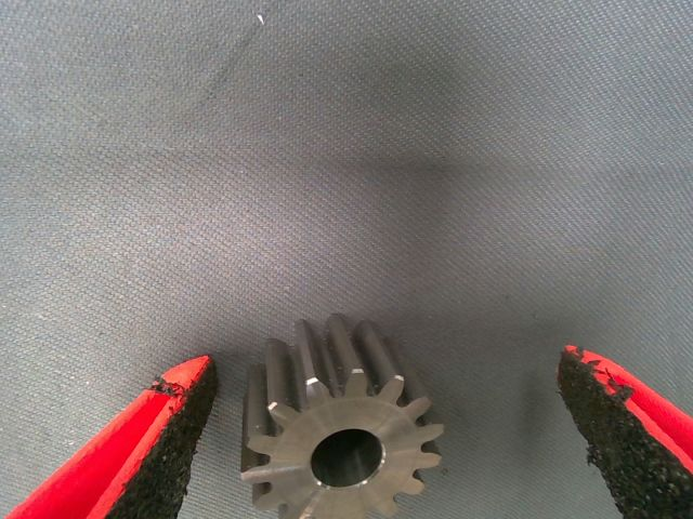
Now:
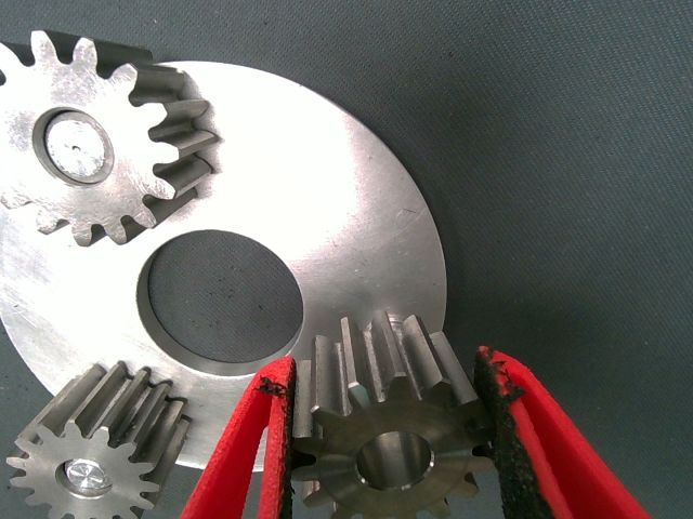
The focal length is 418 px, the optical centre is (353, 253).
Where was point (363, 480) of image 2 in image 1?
moved
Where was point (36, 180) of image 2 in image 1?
out of view
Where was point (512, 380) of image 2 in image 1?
on the gripper
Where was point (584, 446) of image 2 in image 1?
on the gripper
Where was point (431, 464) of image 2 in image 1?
moved
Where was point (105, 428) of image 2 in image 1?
out of view
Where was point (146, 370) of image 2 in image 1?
out of view
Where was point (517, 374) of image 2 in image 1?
on the gripper
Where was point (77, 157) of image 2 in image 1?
out of view
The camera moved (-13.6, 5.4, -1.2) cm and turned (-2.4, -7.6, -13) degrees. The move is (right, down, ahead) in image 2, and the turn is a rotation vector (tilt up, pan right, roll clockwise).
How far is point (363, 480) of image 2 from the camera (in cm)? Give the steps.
Match in image 1: it moved, so can't triangulate
Estimated depth ≈ 8.6 cm
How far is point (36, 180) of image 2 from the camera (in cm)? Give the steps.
Match in image 1: out of view, so can't triangulate
Estimated depth ≈ 8.6 cm
